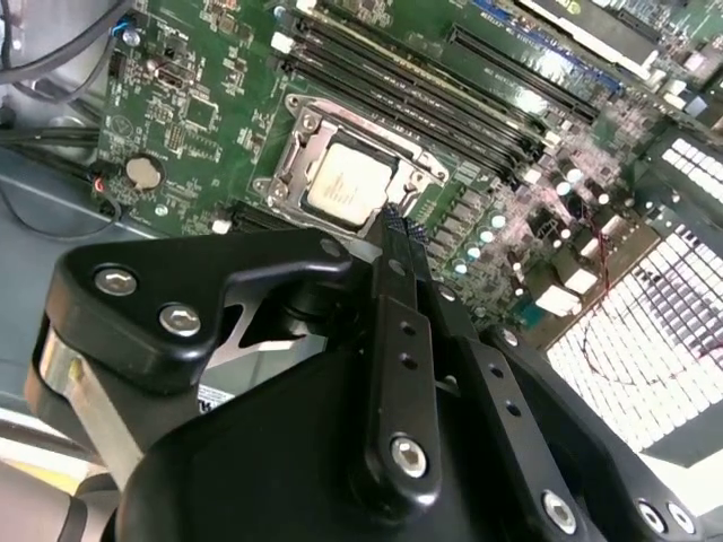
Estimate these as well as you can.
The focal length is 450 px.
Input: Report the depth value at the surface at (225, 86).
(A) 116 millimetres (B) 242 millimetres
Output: B
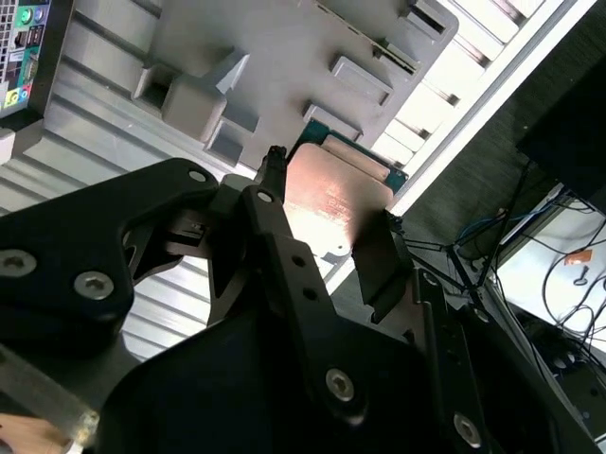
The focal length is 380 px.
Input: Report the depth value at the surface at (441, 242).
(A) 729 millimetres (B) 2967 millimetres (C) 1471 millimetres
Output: C
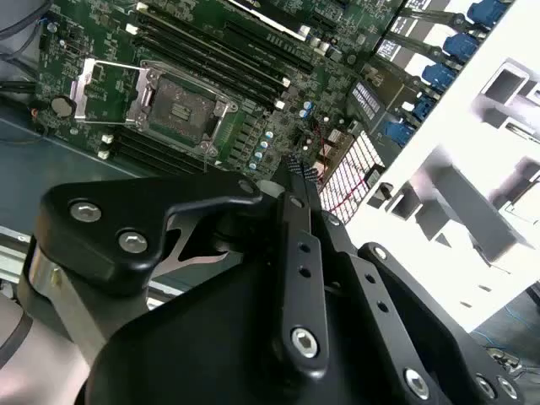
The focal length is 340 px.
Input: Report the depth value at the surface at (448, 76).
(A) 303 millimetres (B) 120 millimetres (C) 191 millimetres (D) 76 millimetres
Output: C
